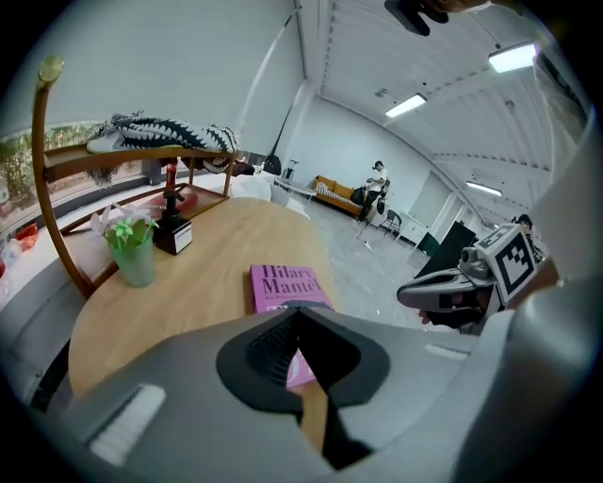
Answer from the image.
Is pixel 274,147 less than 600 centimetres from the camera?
yes
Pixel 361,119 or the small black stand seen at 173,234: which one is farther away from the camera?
pixel 361,119
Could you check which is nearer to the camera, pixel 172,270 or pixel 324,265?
pixel 172,270
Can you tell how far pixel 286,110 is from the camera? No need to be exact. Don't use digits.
two hundred twenty-two centimetres
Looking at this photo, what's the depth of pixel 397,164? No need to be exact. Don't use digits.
three hundred fifty centimetres
